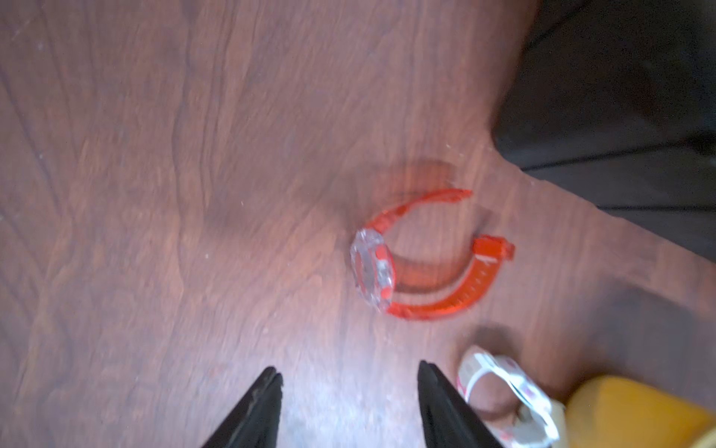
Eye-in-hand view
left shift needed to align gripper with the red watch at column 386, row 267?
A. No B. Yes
A
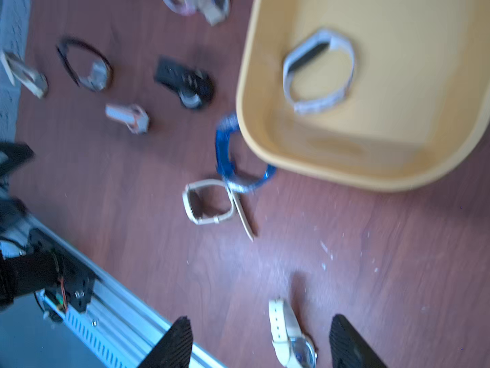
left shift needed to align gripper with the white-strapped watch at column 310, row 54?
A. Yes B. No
B
